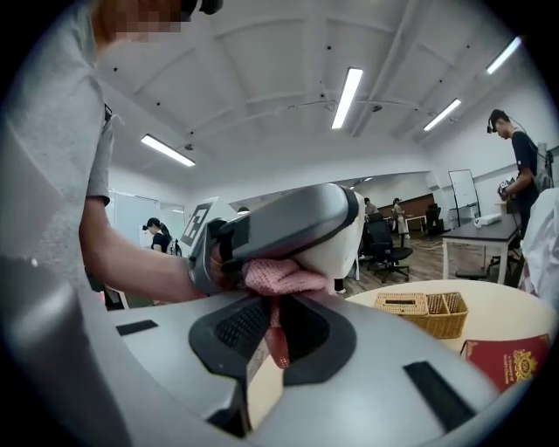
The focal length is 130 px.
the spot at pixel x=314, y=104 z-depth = 1.70 metres
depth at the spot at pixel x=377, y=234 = 2.04 metres
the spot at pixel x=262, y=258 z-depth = 0.08 metres
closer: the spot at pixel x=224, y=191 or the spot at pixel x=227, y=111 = the spot at pixel x=227, y=111
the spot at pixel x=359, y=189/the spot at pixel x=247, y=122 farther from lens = the spot at pixel x=359, y=189
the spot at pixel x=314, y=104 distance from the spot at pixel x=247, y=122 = 1.66 metres
